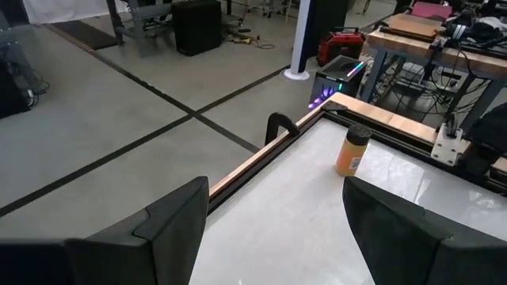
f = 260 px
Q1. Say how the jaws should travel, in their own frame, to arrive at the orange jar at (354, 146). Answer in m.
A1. 0.189 m to the right, then 0.123 m down, then 0.389 m forward

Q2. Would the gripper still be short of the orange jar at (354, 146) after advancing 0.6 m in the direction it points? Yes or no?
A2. no

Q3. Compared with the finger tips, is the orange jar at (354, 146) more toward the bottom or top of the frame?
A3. top

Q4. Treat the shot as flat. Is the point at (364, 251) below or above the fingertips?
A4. below

